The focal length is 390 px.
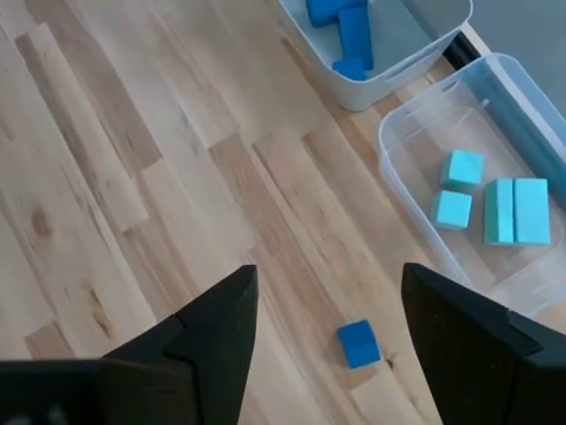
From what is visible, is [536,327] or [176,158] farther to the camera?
[176,158]

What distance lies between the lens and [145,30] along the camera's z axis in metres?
0.46

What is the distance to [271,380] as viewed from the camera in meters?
0.38

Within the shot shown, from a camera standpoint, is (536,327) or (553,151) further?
(553,151)

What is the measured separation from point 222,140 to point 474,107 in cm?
27.1

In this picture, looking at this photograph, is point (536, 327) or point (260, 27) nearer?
point (536, 327)

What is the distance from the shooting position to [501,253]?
0.38m

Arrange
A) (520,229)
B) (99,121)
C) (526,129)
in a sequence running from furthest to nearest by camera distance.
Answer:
(99,121) → (526,129) → (520,229)

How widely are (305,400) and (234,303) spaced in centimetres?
33.8

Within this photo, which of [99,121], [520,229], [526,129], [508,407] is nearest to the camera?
[508,407]

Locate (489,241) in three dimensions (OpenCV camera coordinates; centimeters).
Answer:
(20.0, 2.8, 36.3)

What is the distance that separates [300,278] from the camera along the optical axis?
39.3cm

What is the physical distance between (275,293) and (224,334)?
1.061 ft

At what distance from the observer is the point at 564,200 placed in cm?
37.1

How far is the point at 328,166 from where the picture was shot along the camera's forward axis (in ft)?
1.35

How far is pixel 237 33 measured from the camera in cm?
44.4

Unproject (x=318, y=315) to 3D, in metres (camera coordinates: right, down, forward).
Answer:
(0.036, 0.103, 0.386)

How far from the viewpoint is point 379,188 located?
40.3 cm

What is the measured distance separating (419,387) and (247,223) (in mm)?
236

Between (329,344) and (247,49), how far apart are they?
335 millimetres

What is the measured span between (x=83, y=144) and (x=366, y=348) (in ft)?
1.22

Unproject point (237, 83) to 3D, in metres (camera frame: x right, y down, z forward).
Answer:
(-0.050, -0.145, 0.434)

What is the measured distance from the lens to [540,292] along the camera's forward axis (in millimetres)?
367
